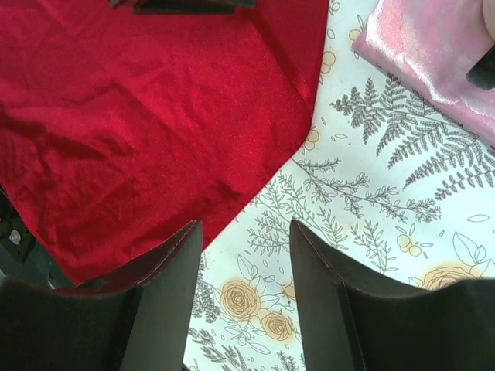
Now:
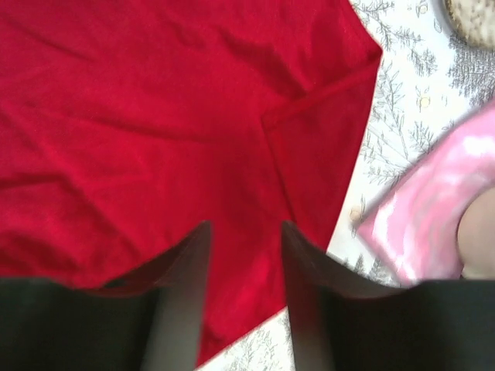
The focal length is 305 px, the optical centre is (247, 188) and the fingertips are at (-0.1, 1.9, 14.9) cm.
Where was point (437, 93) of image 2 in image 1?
out of view
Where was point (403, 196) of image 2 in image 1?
out of view
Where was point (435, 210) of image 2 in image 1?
out of view
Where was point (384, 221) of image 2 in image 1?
[374, 22]
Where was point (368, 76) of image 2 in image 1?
out of view
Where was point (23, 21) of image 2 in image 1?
out of view
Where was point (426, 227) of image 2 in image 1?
[429, 13]
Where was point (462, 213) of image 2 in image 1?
out of view
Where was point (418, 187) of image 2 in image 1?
out of view
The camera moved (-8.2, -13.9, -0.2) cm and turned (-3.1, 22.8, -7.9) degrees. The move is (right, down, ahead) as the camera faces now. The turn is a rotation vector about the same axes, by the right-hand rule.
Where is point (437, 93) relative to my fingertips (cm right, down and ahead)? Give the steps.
Same point in image 1: out of view, so can't triangulate
Depth ≈ 22.0 cm
Right of the camera ≈ 13.9 cm
Down from the camera ≈ -7.0 cm
Offset = (right, down, depth) − fingertips = (13.9, -7.0, 22.0) − (-0.1, 1.9, 14.9) = (14.0, -8.9, 7.1) cm
If I closed now, would that point be between the fingertips? no
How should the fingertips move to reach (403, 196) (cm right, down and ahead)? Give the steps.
Same point in image 1: out of view, so can't triangulate
Depth ≈ 21.7 cm
Right of the camera = (x − centre x) × depth / focal length = (403 − 247) × 21.7 / 305 = 11.1 cm
Down from the camera = (y − centre y) × depth / focal length = (196 − 188) × 21.7 / 305 = 0.6 cm
Offset = (right, down, depth) − fingertips = (11.1, 0.6, 21.7) − (-0.1, 1.9, 14.9) = (11.2, -1.3, 6.8) cm
If I closed now, would that point be between the fingertips? no
